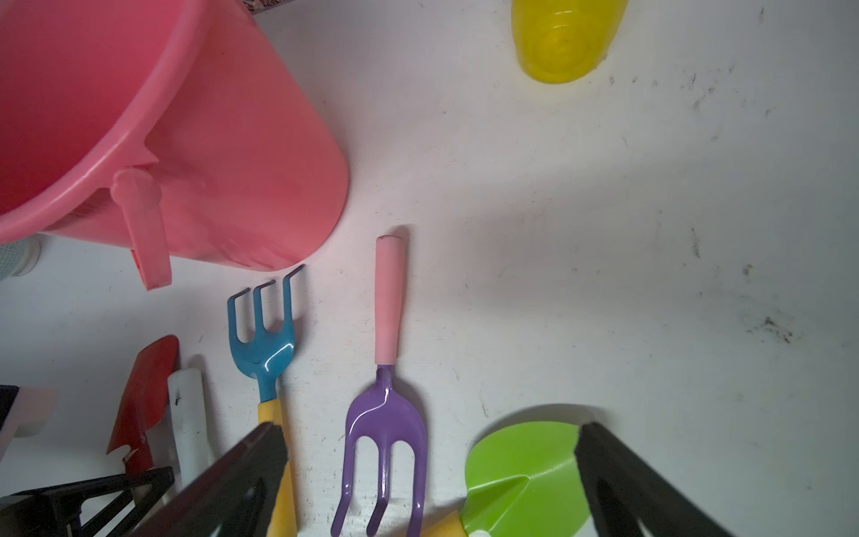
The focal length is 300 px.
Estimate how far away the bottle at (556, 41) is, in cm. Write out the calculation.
True size ≈ 7.6 cm
Edges: (514, 41), (610, 41)
Apparent size = 610 − 514 = 96 px
Depth = focal length × true size ÷ apparent size = 300 × 7.6 ÷ 96 = 23.8 cm
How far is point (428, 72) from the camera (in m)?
0.32
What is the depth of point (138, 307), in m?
0.35
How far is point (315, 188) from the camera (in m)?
0.25
